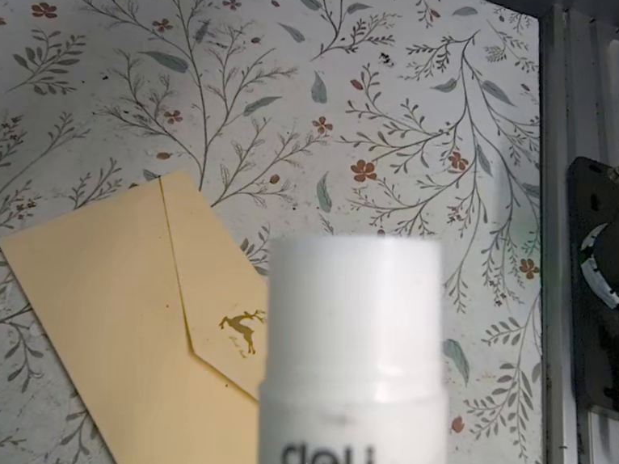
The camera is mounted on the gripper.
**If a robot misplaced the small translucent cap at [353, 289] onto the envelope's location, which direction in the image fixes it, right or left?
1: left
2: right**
2

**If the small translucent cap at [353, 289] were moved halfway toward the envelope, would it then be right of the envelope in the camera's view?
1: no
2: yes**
2

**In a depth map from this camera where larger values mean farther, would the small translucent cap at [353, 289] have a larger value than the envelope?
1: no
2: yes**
1

